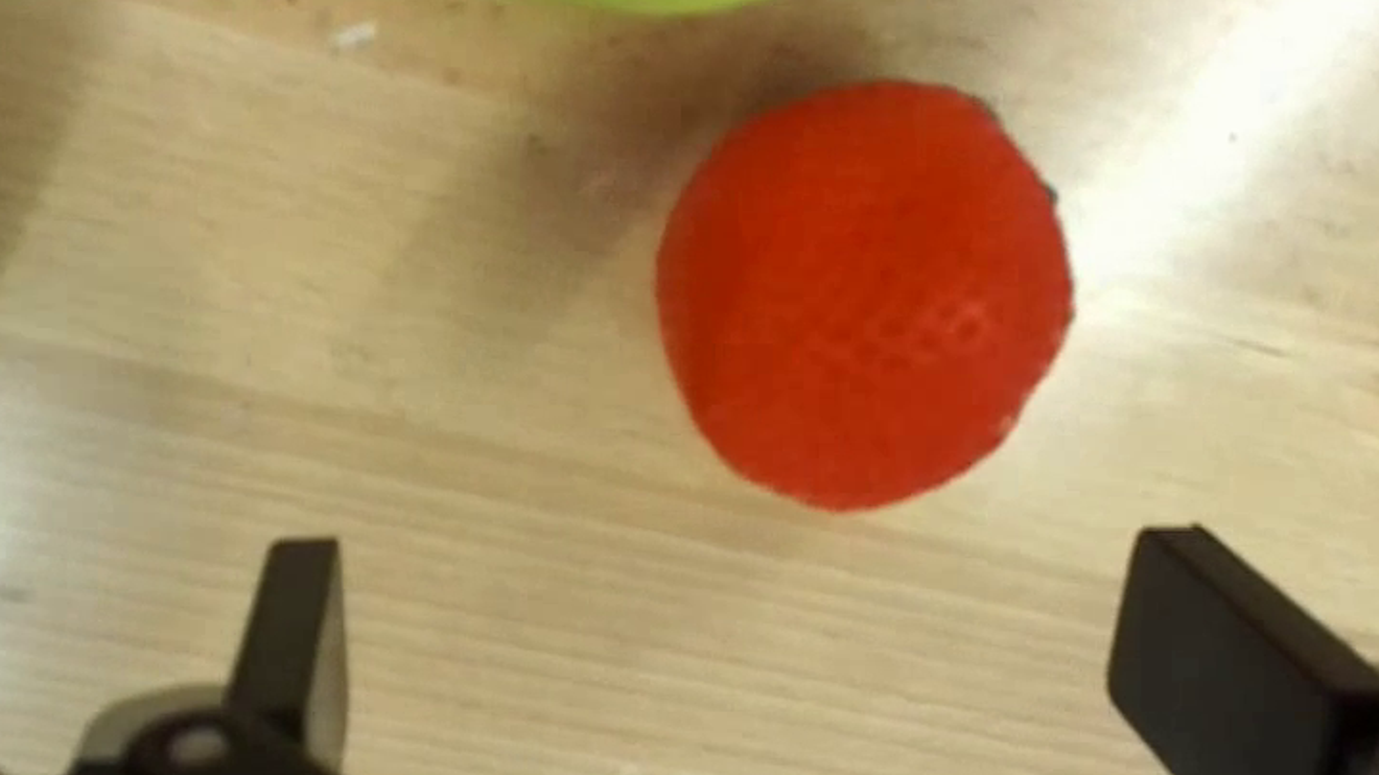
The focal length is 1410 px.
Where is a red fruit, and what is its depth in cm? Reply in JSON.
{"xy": [864, 281], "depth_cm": 13.2}
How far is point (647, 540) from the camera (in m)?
0.20
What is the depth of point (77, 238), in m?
0.17
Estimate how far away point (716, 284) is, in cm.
14.1
